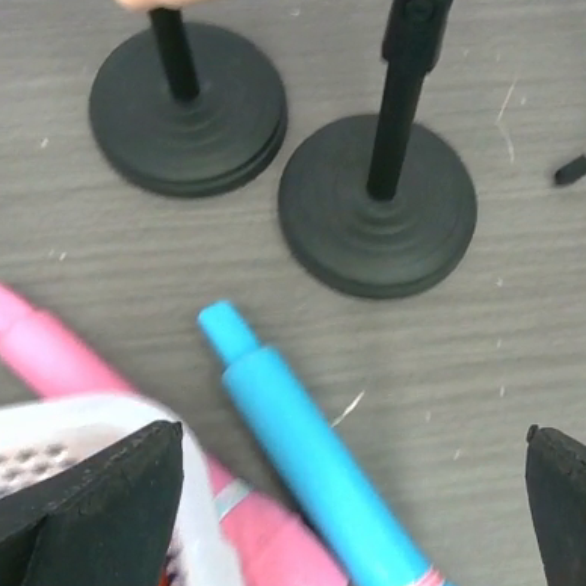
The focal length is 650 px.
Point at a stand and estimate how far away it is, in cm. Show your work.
Position in the image: (188, 104)
Edges: (101, 67), (275, 154)
Apparent size = √((275 − 101)² + (154 − 67)²) = 195 px
Physical size ≈ 11.0 cm
Depth = focal length × physical size / apparent size = 650 × 11.0 / 195 = 36.7 cm
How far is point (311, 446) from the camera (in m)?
0.303
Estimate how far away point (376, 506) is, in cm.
29.8
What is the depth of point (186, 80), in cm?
34.6
